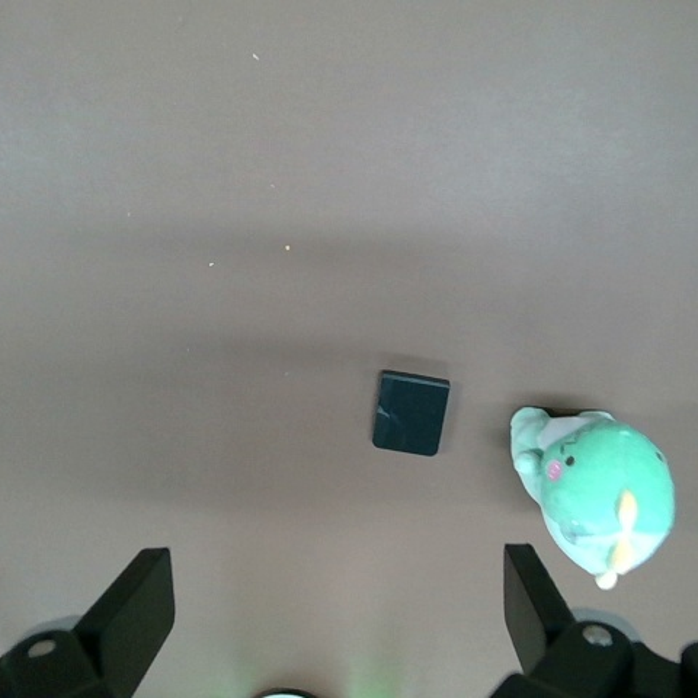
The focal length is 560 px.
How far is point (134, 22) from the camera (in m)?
0.527
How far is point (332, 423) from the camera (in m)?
0.615
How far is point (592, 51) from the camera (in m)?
0.495
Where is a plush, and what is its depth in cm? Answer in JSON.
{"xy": [596, 476], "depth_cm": 42.4}
